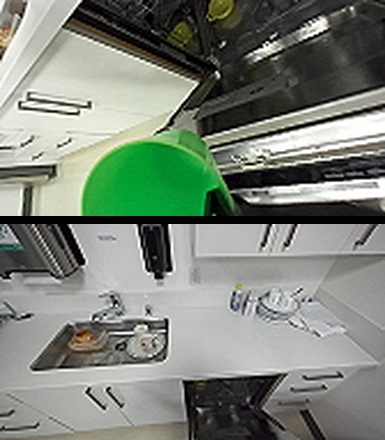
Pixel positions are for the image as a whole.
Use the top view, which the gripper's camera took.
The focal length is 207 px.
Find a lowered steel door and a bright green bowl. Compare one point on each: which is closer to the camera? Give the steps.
Lowered steel door: pixel (324, 139), depth: about 25.3 cm
Bright green bowl: pixel (145, 178), depth: about 17.7 cm
Compare the depths: 17.7 < 25.3
Answer: bright green bowl
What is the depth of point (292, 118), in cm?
27.9
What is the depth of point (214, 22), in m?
1.022
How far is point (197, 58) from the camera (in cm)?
86.0
